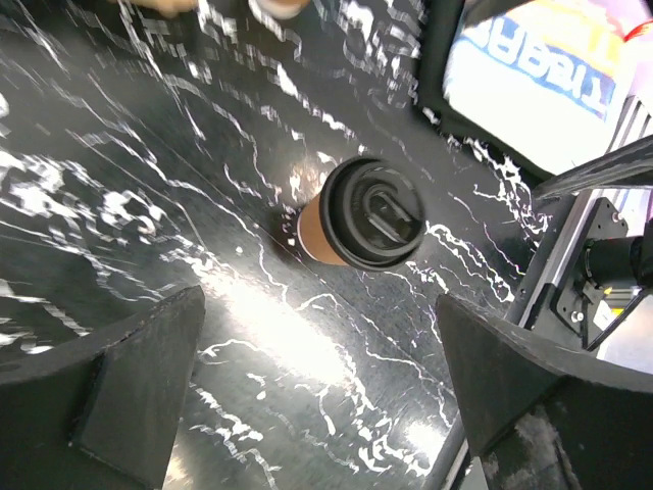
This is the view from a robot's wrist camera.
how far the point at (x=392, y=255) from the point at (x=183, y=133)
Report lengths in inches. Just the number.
8.1

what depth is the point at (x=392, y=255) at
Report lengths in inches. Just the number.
11.2

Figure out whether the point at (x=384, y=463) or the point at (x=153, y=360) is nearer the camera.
point at (x=153, y=360)

